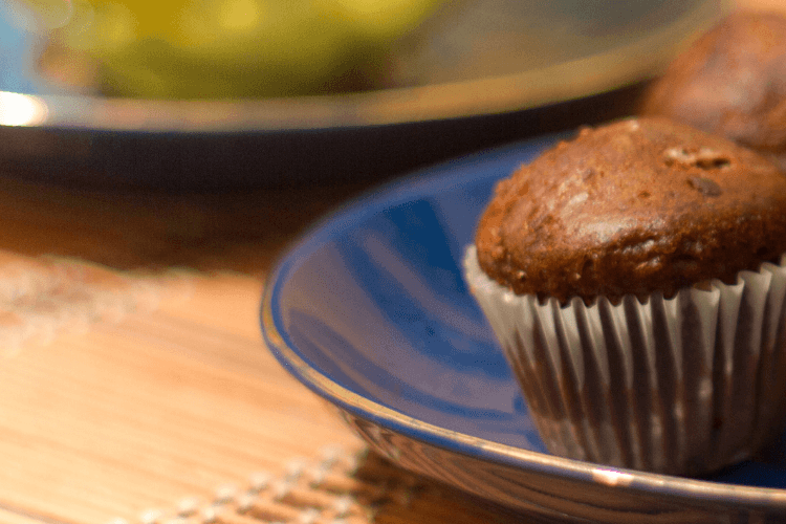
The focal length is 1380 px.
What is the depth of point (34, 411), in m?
0.294
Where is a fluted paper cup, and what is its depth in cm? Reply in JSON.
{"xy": [659, 366], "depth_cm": 26.0}
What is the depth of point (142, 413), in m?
0.294
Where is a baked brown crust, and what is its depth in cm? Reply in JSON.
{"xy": [637, 213], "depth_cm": 24.6}
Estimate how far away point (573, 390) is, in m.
0.266
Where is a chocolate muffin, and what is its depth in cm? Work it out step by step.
Location: (648, 296)
Edge pixels: (583, 131), (721, 465)
Span in the image = √((721 - 583)² + (465 - 131)²) = 361 px
Actual span ≈ 6.7 cm
Depth = focal length · actual span / span in the image = 1380 · 6.7 / 361 = 25.6 cm
